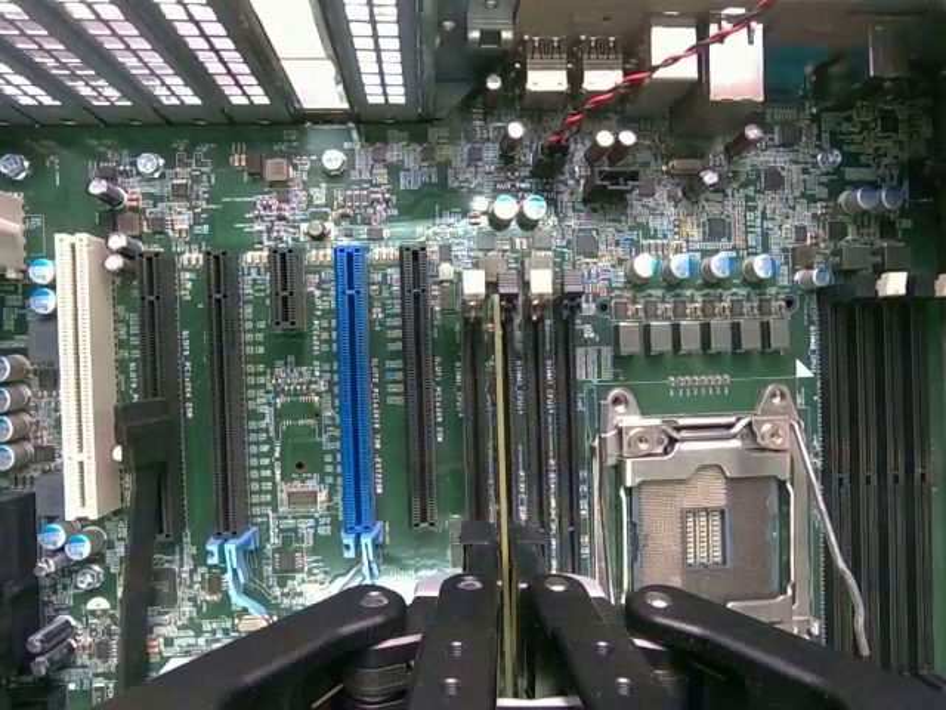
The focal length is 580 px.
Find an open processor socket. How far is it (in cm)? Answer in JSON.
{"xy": [708, 518], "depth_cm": 19.9}
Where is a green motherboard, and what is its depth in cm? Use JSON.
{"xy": [297, 194], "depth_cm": 19.1}
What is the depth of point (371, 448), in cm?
19.0
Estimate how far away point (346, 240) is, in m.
0.193
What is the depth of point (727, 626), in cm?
9.2
